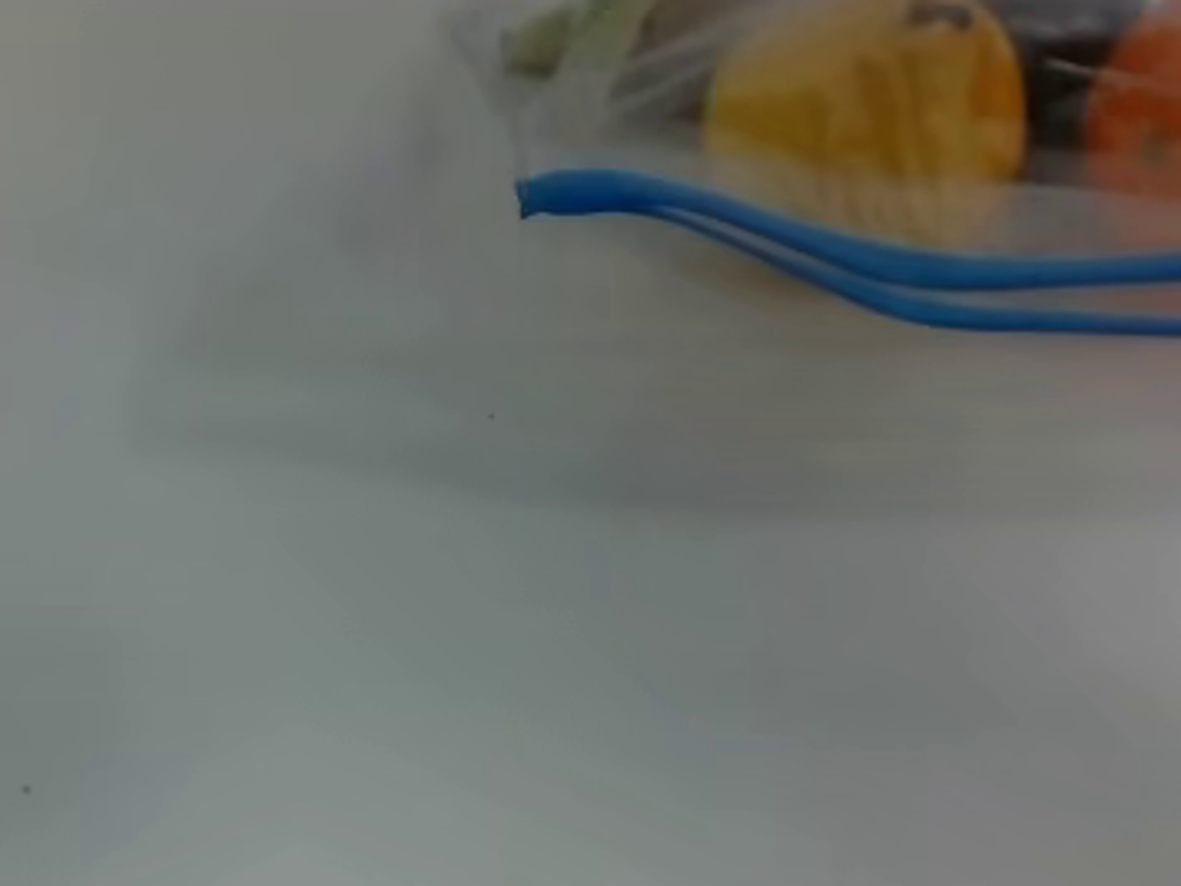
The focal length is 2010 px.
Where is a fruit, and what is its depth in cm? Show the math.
Position in the image: (864, 111)
Opposite edges: (727, 53), (1023, 127)
Apparent size = sqrt((1023 - 727)^2 + (127 - 53)^2) = 305 px
Actual size ≈ 7.4 cm
Distance from the camera = focal length * actual size / apparent size = 2010 * 7.4 / 305 = 48.8 cm
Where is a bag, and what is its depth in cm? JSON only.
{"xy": [960, 127], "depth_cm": 47.8}
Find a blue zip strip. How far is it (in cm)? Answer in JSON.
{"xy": [834, 243], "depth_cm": 49.4}
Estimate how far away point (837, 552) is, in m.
0.50
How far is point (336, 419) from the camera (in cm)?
51.3
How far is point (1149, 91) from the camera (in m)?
0.49
